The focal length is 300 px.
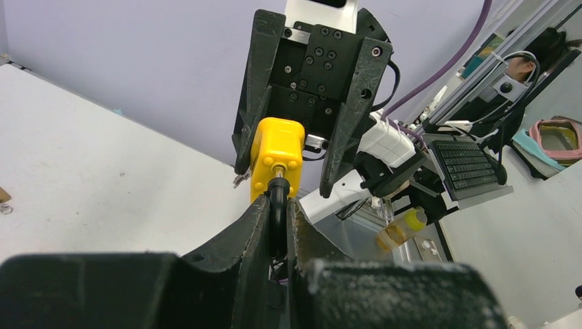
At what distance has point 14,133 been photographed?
0.626 metres

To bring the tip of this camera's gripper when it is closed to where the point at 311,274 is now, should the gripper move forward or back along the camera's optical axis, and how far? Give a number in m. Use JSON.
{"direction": "back", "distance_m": 0.116}

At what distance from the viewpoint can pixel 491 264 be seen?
7.441 ft

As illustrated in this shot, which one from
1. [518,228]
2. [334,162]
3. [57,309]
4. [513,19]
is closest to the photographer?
[57,309]

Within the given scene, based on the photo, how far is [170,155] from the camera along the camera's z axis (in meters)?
0.796

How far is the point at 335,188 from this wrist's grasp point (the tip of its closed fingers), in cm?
45.2

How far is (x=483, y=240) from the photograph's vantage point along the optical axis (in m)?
2.397

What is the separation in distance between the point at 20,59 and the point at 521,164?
2.999m

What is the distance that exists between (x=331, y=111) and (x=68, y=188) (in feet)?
2.029

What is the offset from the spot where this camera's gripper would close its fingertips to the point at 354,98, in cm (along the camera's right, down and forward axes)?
(5.0, -6.5, 5.5)

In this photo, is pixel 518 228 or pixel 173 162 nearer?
pixel 173 162

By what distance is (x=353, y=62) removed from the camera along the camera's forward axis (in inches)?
8.59

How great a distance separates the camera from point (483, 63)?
64.2 cm

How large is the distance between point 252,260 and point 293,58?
7.34 inches

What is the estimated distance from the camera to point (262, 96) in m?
0.197

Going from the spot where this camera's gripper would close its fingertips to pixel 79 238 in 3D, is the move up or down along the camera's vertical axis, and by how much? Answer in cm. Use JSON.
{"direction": "down", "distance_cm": 11.7}

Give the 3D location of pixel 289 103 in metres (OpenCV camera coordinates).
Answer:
(0.000, -0.051, 0.235)

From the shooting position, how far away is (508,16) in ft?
2.135

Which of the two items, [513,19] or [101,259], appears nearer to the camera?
[101,259]

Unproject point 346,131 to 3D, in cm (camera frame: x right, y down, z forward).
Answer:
(3.7, -2.4, 19.3)

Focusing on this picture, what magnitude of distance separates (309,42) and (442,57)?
641 millimetres

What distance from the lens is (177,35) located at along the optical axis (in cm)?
70.3

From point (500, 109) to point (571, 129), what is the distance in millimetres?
2222

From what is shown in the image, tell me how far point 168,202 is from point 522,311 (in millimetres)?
2414

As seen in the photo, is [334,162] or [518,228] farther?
[518,228]

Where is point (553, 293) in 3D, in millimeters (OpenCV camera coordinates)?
(1673, 796, 1861)

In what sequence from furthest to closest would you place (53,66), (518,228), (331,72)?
1. (518,228)
2. (53,66)
3. (331,72)
